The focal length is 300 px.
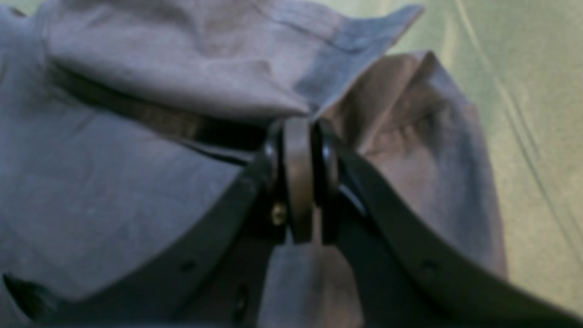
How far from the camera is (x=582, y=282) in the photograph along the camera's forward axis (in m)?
0.12

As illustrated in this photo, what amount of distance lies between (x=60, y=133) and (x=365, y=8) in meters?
0.15

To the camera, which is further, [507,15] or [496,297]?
[507,15]

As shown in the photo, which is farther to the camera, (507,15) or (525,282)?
(507,15)

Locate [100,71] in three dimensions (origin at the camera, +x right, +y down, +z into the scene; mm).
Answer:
(-82, -40, 133)

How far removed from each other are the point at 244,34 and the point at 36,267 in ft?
0.44

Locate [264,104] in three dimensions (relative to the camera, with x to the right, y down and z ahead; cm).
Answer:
(-1.1, -2.4, 12.2)

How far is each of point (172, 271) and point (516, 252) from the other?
0.14 metres

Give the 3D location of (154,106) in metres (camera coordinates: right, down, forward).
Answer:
(-0.060, -0.025, 0.134)

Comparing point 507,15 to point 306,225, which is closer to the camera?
point 306,225

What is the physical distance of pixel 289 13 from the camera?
144mm

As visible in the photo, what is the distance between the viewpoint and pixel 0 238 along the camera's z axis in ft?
0.43

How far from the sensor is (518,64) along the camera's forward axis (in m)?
0.13

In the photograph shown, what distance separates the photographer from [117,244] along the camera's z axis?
128 millimetres

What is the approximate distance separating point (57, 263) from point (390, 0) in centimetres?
19.4

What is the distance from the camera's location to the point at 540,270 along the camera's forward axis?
0.385 ft

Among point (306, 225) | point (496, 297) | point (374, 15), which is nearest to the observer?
point (496, 297)

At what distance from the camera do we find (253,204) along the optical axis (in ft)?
0.25

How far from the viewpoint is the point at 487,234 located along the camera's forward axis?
11.2 cm

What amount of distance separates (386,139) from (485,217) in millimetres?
50

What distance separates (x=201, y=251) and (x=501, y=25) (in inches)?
6.55

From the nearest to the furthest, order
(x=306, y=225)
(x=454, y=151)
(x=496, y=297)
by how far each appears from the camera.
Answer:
1. (x=496, y=297)
2. (x=306, y=225)
3. (x=454, y=151)

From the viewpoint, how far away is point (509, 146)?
0.13m
